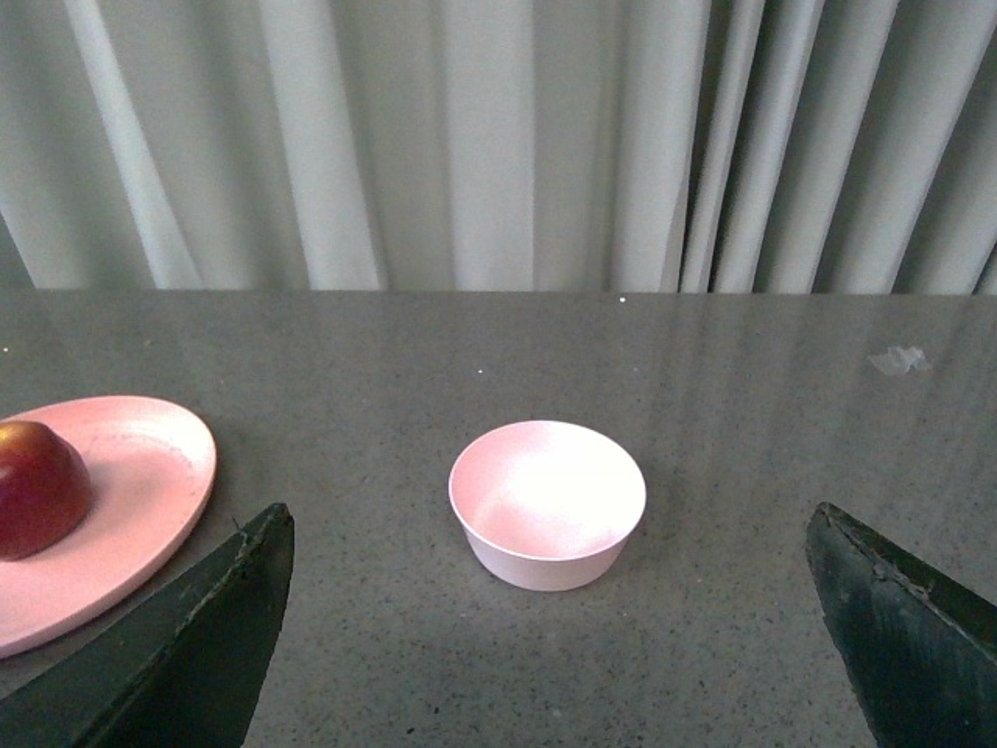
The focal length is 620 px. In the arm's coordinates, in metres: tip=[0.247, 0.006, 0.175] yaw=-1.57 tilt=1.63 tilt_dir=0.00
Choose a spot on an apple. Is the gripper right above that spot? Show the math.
Apple: pixel (47, 494)
Going straight down, the gripper lands: below the image
Gap right in the image ≈ -0.294 m
Gap up in the image ≈ 0.230 m
Image right, in the arm's axes = (cos(yaw), sin(yaw)) = (cos(-1.57), sin(-1.57)) = (0.001, -1.000)
Image up, in the arm's axes = (-sin(yaw), cos(yaw)) = (1.000, 0.001)
Move = gap right × image right + gap up × image up = -0.294 × (0.001, -1.000) + 0.230 × (1.000, 0.001) = (0.230, 0.294) m
New position = tip + move = (0.247, 0.006) + (0.230, 0.294) = (0.477, 0.300) m
Length of the move = √(0.230² + 0.294²) = 0.373 m
Lined up (within 0.02 m)? 0.373 ≥ 0.02, so no
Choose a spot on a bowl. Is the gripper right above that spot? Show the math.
Bowl: pixel (549, 497)
Going straight down, the gripper lands: below the image
Gap right in the image ≈ 0.021 m
Gap up in the image ≈ 0.275 m
Image right, in the arm's axes = (cos(yaw), sin(yaw)) = (cos(-1.57), sin(-1.57)) = (0.001, -1.000)
Image up, in the arm's axes = (-sin(yaw), cos(yaw)) = (1.000, 0.001)
Move = gap right × image right + gap up × image up = 0.021 × (0.001, -1.000) + 0.275 × (1.000, 0.001) = (0.275, -0.021) m
New position = tip + move = (0.247, 0.006) + (0.275, -0.021) = (0.522, -0.015) m
Length of the move = √(0.275² + (-0.021)²) = 0.276 m
Lined up (within 0.02 m)? 0.276 ≥ 0.02, so no
